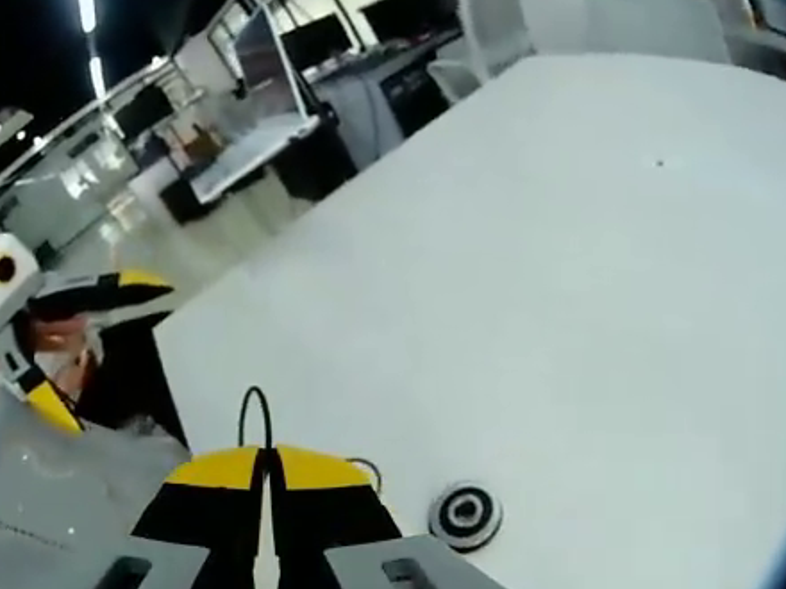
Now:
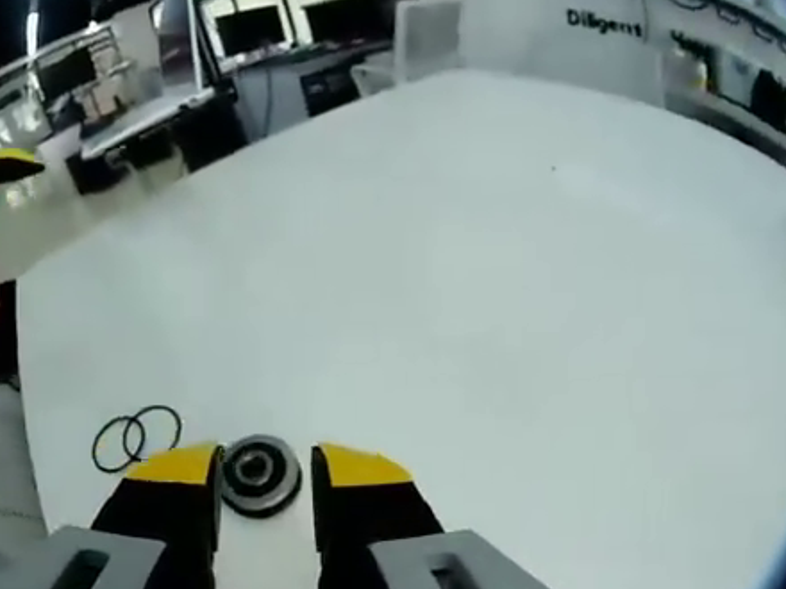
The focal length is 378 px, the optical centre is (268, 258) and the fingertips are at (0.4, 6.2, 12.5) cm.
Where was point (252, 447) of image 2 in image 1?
[463, 492]
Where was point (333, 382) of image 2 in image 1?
[514, 418]
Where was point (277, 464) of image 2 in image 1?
[485, 506]
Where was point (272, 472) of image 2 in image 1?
[481, 513]
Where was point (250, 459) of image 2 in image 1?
[462, 503]
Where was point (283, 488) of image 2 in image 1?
[490, 526]
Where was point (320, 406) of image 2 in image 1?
[507, 442]
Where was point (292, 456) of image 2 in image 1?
[494, 497]
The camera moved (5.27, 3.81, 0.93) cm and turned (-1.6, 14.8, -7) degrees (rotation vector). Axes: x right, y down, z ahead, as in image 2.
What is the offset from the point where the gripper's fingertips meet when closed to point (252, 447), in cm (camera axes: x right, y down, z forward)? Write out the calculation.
Match in image 1: (463, 492)
Lens distortion: too large to triangulate
Depth ≈ 17.7 cm
Right of the camera ≈ -0.8 cm
Down from the camera ≈ 9.7 cm
From the fingertips = (right, down, depth) - fingertips = (-0.8, 9.7, 17.7) - (0.4, 6.2, 12.5) = (-1.2, 3.5, 5.2) cm
Between the fingers? no
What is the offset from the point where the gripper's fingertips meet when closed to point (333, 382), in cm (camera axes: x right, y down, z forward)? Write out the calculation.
Match in image 1: (514, 418)
Lens distortion: too large to triangulate
Depth ≈ 22.1 cm
Right of the camera ≈ 4.0 cm
Down from the camera ≈ 7.6 cm
From the fingertips = (right, down, depth) - fingertips = (4.0, 7.6, 22.1) - (0.4, 6.2, 12.5) = (3.6, 1.4, 9.6) cm
Between the fingers? no
